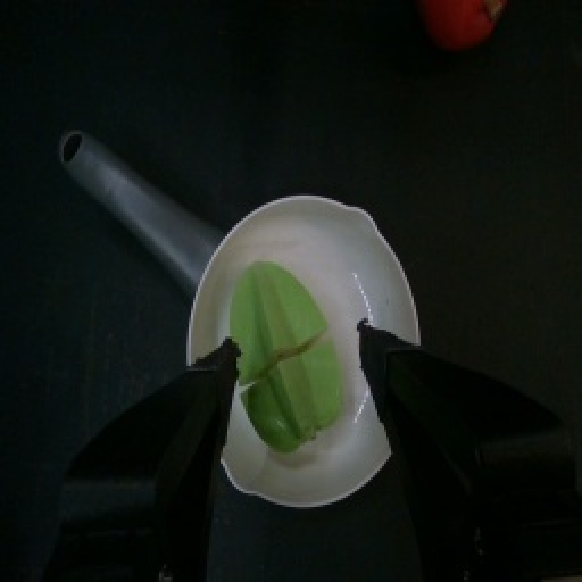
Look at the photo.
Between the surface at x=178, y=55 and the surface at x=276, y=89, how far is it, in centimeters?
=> Close to 5.8 centimeters.
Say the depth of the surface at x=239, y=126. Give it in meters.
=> Close to 0.197 meters.
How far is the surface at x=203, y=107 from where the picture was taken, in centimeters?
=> The depth is 19.8 centimeters.
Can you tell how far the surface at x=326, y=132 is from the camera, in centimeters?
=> Somewhere near 19.7 centimeters.
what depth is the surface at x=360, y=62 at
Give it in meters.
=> Close to 0.202 meters.
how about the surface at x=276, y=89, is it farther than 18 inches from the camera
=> No
